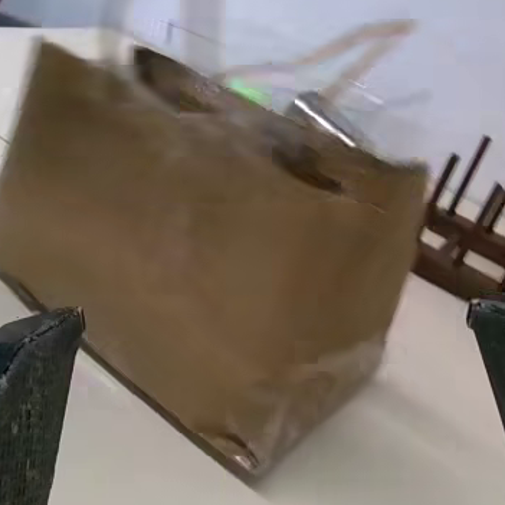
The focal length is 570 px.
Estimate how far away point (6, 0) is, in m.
1.009
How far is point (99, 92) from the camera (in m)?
0.259
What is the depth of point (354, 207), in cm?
22.2
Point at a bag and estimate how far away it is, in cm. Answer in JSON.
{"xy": [233, 249], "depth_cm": 23.3}
